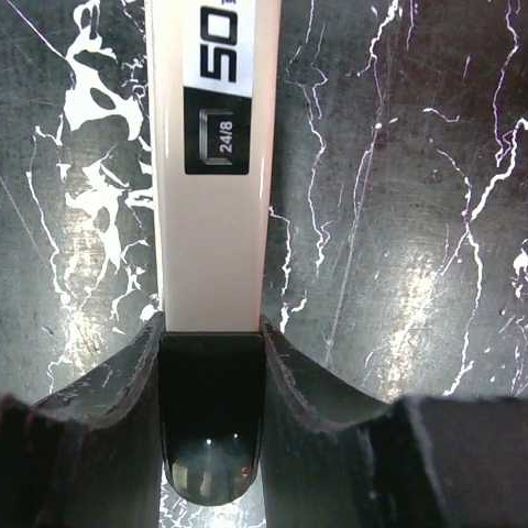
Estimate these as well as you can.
measured fingertip distance to the slim white bar at pixel (210, 220):
51 mm
